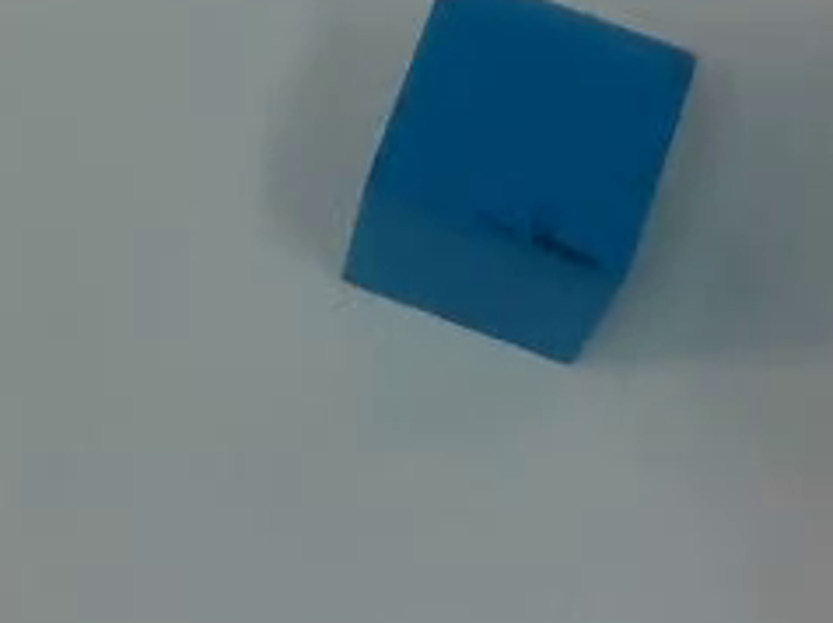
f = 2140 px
width across the blue cube at 530,134	0.048 m
lens-to-blue cube at 530,134 distance	0.382 m
